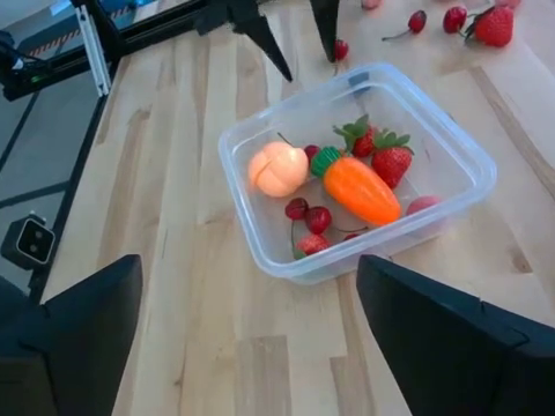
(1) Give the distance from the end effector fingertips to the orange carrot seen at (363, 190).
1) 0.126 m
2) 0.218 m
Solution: 2
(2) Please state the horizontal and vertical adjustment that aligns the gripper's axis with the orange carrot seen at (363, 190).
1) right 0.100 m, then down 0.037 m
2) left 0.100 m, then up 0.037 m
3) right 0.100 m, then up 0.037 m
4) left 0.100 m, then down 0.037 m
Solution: 1
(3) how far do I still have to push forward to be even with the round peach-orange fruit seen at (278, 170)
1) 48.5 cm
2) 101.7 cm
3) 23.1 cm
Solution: 3
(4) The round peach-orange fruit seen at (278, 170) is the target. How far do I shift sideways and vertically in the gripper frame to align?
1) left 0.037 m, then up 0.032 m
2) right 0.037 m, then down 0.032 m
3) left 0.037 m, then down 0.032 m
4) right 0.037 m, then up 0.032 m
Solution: 2
